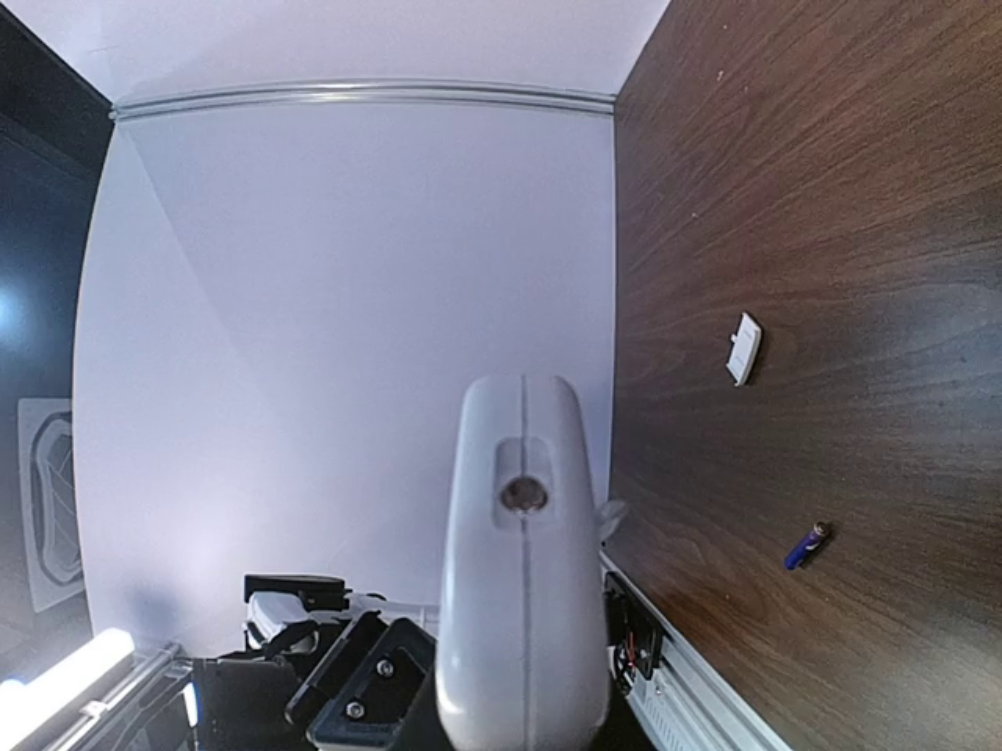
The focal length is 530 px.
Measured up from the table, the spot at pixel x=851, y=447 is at 0.0 cm.
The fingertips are 20.6 cm off the table.
